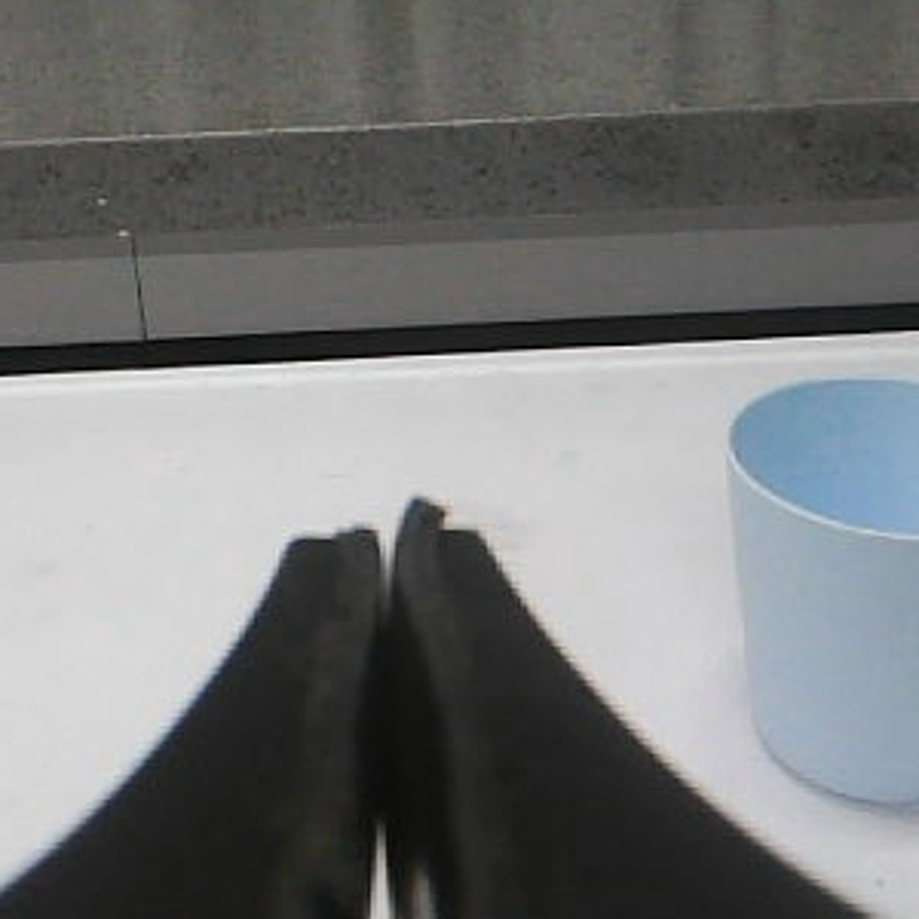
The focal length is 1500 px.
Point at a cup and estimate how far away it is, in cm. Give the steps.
Location: (902, 503)
Opposite edges: (899, 381), (899, 801)
Size in pixels = 801 - 381 = 420 px
Actual size ≈ 10.1 cm
Depth = focal length · actual size / size in pixels = 1500 · 10.1 / 420 = 36.1 cm
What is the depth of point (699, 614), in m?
0.433
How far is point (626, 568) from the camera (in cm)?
45.5
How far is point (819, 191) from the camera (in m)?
0.560
